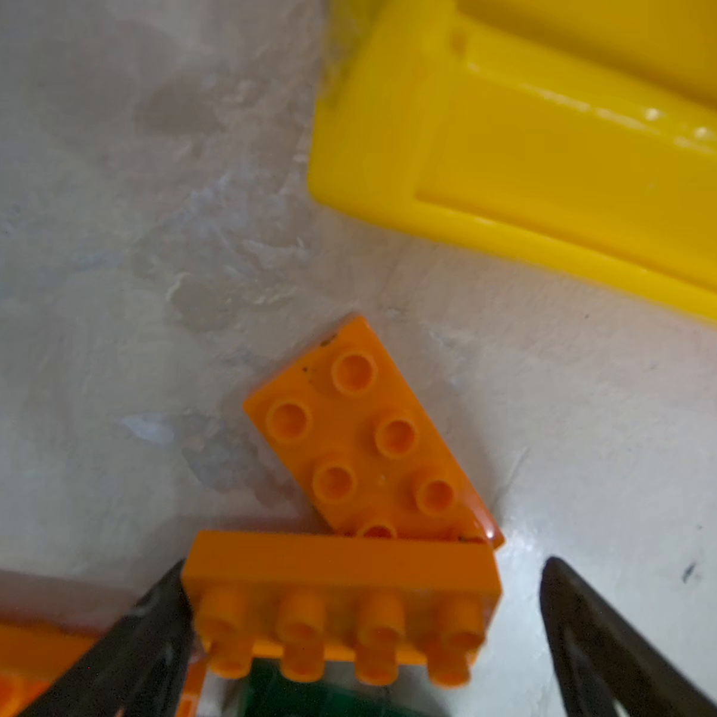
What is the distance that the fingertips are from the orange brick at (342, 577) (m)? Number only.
0.015
